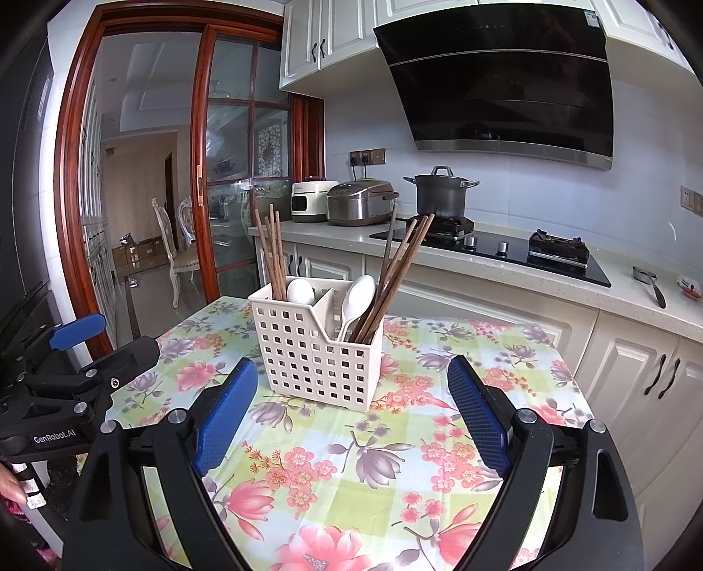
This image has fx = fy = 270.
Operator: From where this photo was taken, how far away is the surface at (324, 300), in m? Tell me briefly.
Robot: Relative to the camera, the surface at (324, 300) sits at a depth of 0.329 meters.
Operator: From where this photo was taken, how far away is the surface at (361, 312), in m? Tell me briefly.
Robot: Relative to the camera, the surface at (361, 312) sits at a depth of 0.317 meters.
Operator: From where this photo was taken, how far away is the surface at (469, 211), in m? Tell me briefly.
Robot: Relative to the camera, the surface at (469, 211) sits at a depth of 1.162 meters.
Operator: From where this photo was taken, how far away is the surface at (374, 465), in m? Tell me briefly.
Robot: Relative to the camera, the surface at (374, 465) sits at a depth of 0.247 meters.
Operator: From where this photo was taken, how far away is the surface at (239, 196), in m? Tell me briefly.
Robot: Relative to the camera, the surface at (239, 196) sits at a depth of 1.435 meters.
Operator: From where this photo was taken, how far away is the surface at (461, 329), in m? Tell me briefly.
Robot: Relative to the camera, the surface at (461, 329) sits at a depth of 0.518 meters.
